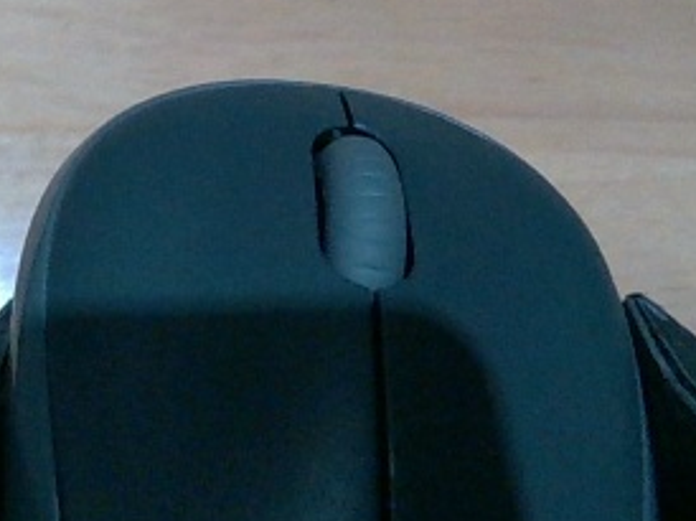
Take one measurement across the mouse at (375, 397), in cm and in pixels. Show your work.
Real size ≈ 5.4 cm
Opposite edges: (8, 397), (641, 397)
Size in the image = 641 − 8 = 633 px
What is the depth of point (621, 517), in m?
0.08
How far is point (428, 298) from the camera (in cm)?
8.6
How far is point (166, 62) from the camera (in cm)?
14.8
